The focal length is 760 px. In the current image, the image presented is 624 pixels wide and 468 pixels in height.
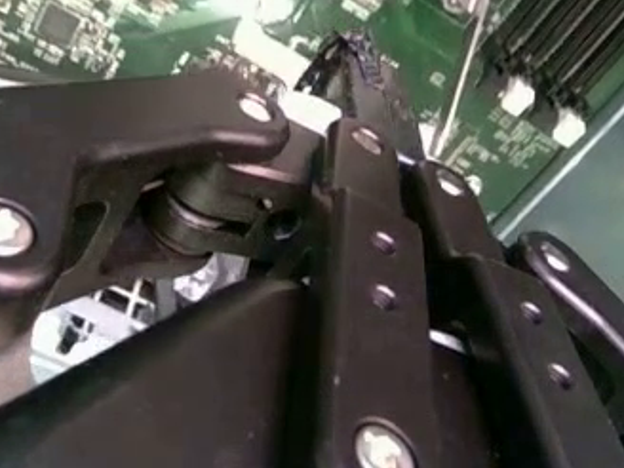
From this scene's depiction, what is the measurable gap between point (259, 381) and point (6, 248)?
28 millimetres

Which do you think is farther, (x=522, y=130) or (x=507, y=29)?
(x=522, y=130)

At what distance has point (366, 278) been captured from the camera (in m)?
0.089

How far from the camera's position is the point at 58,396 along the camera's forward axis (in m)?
0.066

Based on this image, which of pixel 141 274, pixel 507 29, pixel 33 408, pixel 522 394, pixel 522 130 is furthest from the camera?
pixel 522 130

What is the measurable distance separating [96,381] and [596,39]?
0.207 m

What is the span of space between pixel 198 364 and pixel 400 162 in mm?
72

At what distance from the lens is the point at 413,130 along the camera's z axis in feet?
0.498

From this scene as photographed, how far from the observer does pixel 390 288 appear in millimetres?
90

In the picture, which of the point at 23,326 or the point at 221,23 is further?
the point at 221,23

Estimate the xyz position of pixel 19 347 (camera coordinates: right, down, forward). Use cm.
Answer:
(-3.0, 1.1, 7.8)

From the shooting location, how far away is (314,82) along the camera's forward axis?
16.6 centimetres

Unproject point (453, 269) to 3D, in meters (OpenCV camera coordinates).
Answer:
(0.020, 0.005, 0.110)

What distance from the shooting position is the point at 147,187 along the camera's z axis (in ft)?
0.371

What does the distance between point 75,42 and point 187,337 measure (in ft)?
0.605

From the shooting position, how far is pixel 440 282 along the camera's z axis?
4.40 inches

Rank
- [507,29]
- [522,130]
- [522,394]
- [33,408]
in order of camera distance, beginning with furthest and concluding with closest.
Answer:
[522,130] > [507,29] > [522,394] > [33,408]

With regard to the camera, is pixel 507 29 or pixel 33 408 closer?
pixel 33 408

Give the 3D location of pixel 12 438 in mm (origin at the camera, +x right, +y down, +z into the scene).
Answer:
(-23, 16, 60)

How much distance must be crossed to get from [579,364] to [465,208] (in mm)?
40

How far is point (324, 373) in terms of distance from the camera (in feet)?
0.240

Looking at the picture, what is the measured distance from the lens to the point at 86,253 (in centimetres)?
10.1
